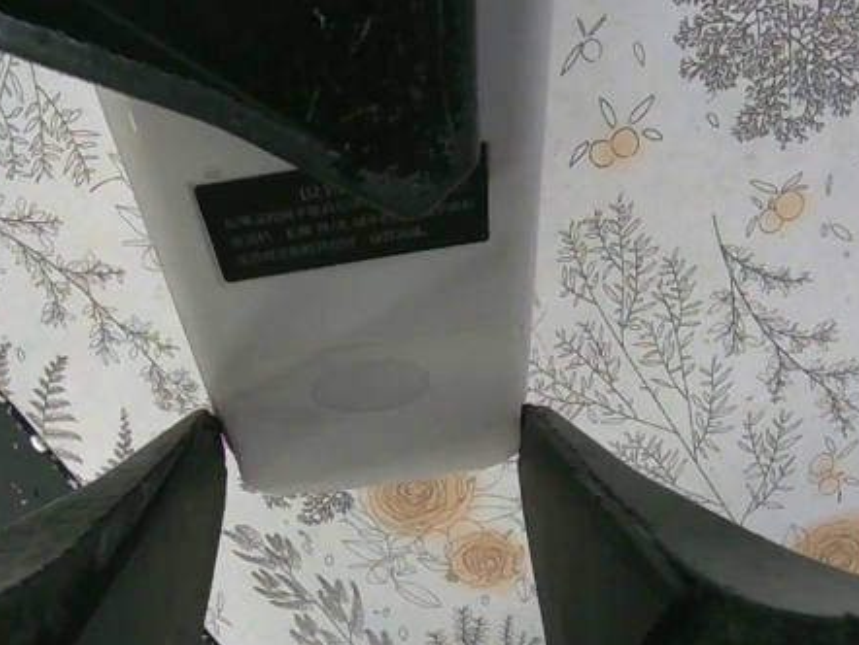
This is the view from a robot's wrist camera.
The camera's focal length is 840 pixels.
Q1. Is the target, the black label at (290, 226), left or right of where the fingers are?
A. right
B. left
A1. B.

